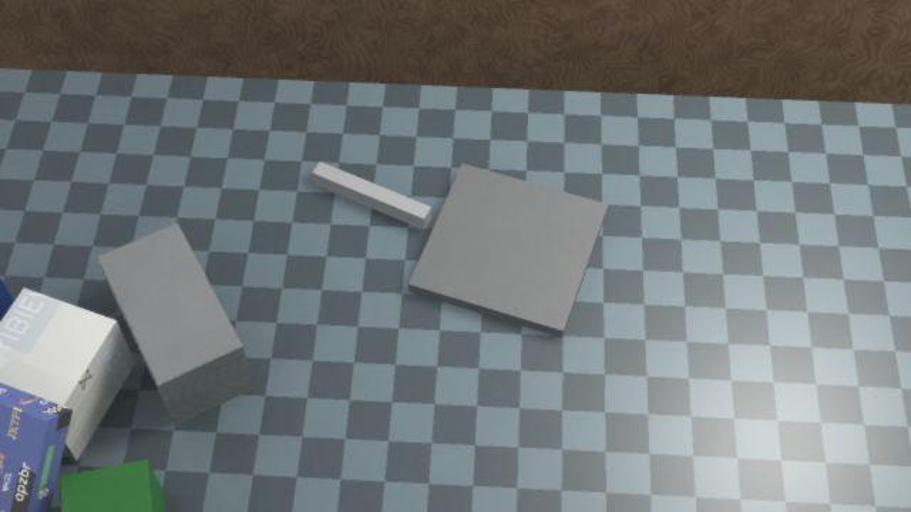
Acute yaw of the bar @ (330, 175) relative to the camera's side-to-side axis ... 27°
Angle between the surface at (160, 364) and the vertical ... 90°
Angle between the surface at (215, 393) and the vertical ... 0°
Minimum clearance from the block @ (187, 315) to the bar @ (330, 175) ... 9 cm
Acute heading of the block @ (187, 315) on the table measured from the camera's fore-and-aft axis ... 29°
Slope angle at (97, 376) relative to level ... 90°
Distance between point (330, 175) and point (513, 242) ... 11 cm
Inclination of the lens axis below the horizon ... 57°
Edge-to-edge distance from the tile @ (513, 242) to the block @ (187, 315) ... 10 cm
